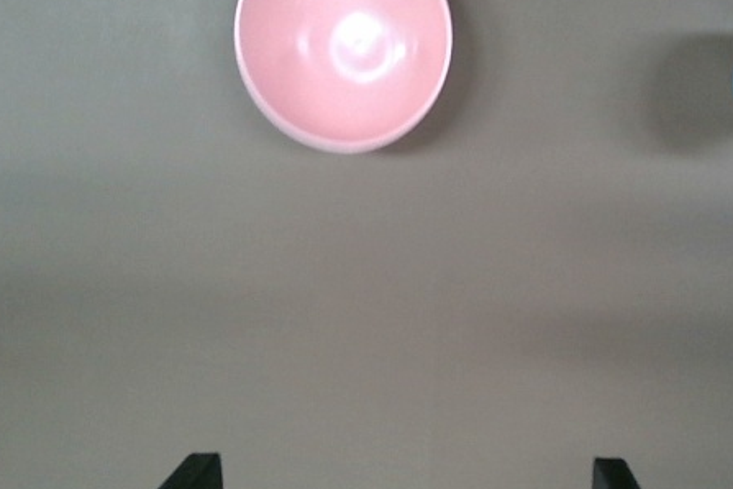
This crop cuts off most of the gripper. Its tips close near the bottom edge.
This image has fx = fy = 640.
(1) quick check: the pink bowl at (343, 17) left or right of the tool tip
Solution: left
(2) Given the gripper's current pointing direction, how far ahead of the fingertips is the pink bowl?
Solution: approximately 28.2 centimeters
(3) For the gripper to line up with the pink bowl, what vertical move in the end effector's frame is needed?
Solution: up: 17.8 centimeters
